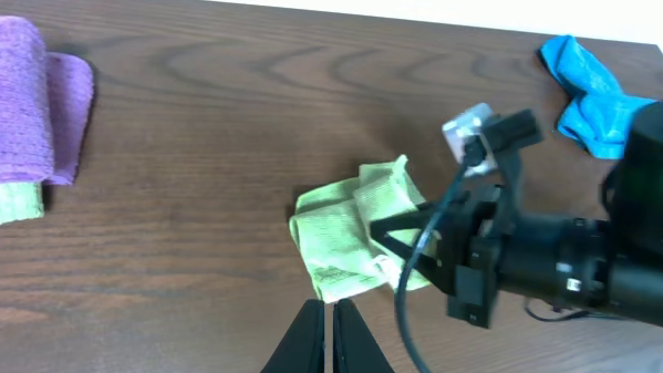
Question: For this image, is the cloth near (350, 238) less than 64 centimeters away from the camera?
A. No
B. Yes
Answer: B

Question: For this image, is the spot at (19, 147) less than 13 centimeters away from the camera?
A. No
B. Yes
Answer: A

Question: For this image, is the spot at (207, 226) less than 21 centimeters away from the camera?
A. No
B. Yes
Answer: A

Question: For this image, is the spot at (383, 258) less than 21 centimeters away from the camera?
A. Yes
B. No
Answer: B

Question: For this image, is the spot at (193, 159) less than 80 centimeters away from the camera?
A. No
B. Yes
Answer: B

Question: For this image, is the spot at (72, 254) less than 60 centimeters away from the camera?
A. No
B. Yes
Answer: B

